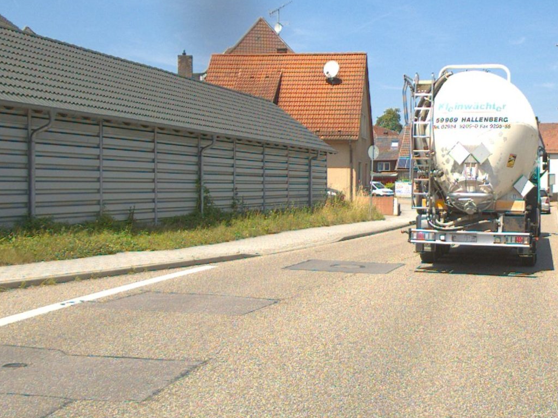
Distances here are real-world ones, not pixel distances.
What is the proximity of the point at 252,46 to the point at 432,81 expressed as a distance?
4815cm

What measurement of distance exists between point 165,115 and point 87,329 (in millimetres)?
15203

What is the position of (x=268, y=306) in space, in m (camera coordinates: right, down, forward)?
(-0.14, 1.25, 12.04)

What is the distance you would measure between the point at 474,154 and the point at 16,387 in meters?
10.7

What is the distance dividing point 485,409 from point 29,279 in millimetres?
9014

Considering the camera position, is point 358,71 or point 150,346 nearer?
point 150,346

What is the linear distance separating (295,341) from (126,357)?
182cm

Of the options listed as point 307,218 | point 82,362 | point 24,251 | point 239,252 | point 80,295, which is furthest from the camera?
point 307,218

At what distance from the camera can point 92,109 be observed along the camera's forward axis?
2040 centimetres

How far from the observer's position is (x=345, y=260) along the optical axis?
1951 cm

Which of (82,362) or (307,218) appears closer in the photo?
(82,362)

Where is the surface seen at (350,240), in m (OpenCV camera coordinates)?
(2.16, 0.91, 26.71)

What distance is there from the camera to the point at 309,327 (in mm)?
10135

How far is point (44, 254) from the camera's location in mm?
16535

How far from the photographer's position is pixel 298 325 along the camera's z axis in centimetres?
1036

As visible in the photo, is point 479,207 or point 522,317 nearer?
point 522,317

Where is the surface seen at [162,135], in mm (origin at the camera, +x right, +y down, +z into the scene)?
(-3067, -1857, 24076)

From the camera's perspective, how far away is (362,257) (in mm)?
20342

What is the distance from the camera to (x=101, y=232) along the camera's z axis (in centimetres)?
2034

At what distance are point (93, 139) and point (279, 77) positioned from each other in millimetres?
32256

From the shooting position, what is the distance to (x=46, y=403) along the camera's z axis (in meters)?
6.64

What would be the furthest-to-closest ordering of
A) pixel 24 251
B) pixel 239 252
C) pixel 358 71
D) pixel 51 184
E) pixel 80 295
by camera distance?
pixel 358 71 → pixel 239 252 → pixel 51 184 → pixel 24 251 → pixel 80 295

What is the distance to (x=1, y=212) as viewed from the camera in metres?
17.7
